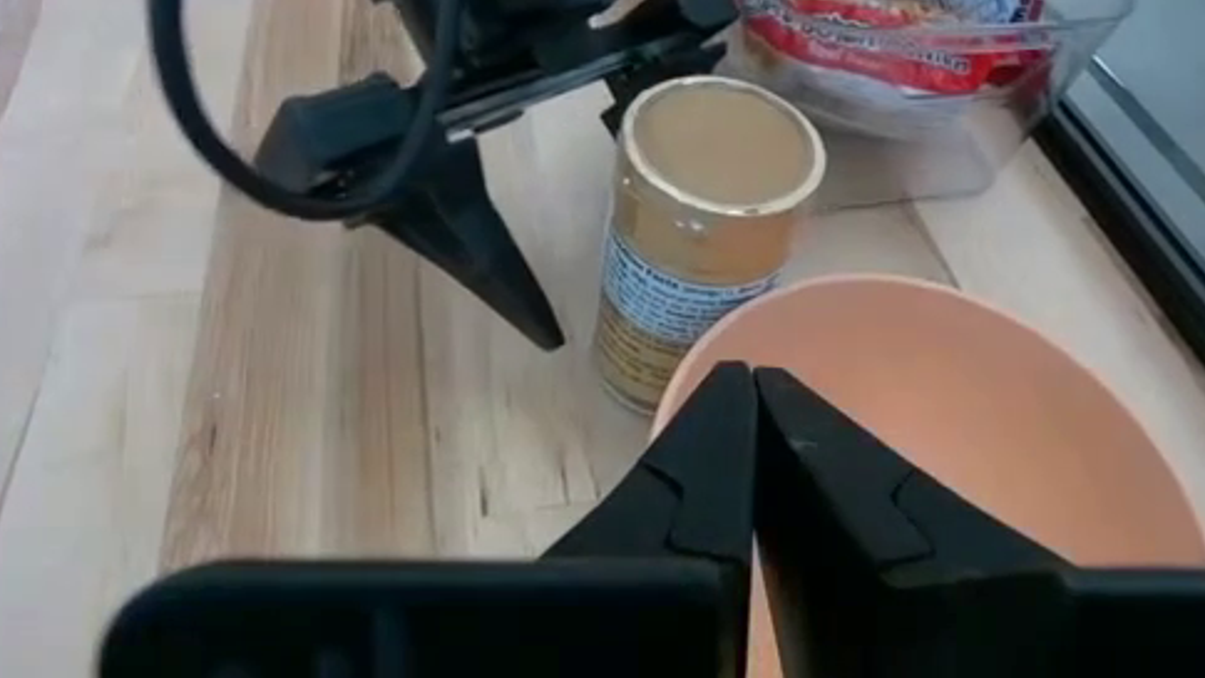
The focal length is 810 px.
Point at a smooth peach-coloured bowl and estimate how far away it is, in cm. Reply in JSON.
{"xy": [930, 366], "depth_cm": 26.2}
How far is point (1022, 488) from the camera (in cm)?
25.4
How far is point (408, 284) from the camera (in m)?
0.315
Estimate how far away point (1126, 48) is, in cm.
235.8
